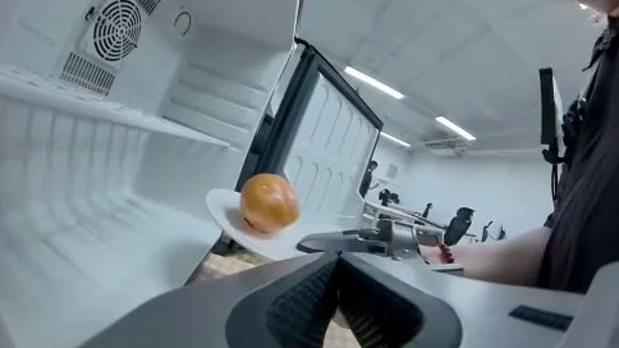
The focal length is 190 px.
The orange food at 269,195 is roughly 2.6 inches across.
